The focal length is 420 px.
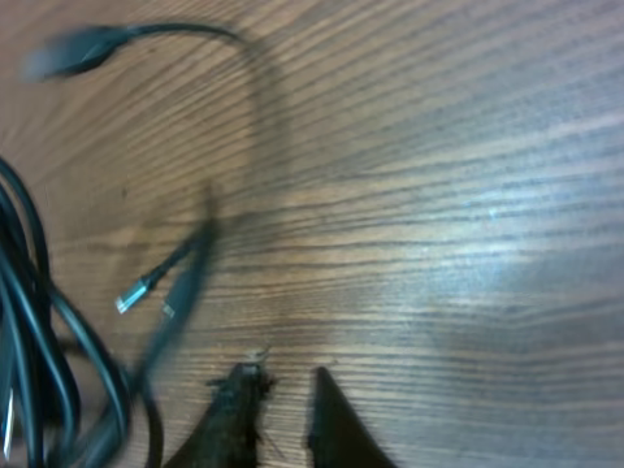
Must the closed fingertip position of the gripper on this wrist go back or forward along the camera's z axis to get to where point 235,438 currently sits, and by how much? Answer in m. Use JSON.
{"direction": "back", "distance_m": 0.033}

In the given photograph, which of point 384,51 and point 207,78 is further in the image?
point 207,78

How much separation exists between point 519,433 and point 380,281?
0.085 metres

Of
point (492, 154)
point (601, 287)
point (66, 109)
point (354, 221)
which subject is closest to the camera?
point (601, 287)

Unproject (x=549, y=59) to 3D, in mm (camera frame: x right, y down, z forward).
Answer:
(102, -75, 184)

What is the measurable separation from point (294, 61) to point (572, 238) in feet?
0.547

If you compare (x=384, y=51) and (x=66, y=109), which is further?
(x=66, y=109)

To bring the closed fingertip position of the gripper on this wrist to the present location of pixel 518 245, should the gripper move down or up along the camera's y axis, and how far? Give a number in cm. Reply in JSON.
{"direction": "up", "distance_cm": 3.0}

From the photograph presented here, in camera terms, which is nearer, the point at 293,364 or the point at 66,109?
the point at 293,364

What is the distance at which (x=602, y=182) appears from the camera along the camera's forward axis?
17.3 cm

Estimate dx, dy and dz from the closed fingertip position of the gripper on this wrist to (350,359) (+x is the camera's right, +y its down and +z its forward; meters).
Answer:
(0.024, 0.028, 0.118)

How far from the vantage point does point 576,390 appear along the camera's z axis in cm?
17.1

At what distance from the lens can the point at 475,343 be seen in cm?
18.8

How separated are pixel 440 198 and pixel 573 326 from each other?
0.075 m

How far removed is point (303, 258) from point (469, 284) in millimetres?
84

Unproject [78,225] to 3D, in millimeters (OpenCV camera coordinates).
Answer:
(-179, -6, 313)

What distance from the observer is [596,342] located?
6.69 inches

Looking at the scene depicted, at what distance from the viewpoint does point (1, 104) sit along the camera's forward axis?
14.88 inches

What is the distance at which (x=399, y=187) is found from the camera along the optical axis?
0.684 feet

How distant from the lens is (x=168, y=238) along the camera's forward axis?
27.2 centimetres

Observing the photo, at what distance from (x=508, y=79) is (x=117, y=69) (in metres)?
0.268

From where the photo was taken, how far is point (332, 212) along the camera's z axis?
0.223 metres

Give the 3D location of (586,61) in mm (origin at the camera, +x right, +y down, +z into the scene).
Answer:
(113, -71, 179)

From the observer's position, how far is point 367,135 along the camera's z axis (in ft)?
0.715

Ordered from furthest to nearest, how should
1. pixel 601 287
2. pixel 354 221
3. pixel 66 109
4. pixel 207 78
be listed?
pixel 66 109
pixel 207 78
pixel 354 221
pixel 601 287

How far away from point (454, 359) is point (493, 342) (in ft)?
0.060

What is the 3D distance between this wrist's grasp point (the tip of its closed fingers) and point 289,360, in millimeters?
137
